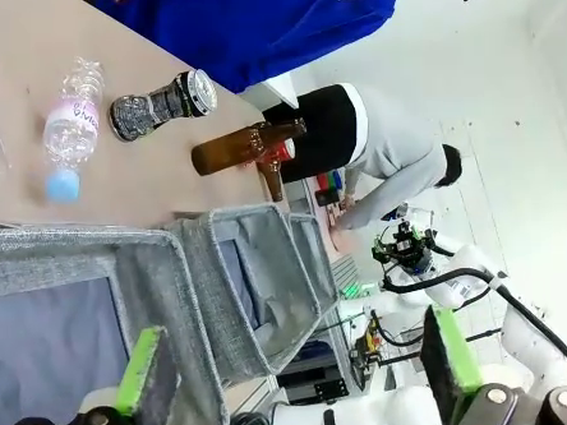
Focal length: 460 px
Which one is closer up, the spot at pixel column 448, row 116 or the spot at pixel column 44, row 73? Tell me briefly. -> The spot at pixel column 44, row 73 sits closer.
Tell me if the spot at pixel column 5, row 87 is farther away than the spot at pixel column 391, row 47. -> No
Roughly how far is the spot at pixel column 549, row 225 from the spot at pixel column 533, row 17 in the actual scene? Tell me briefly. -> I get 1.54 m.
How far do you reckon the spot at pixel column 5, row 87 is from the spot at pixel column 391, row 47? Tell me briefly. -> Estimated: 3.24 m.
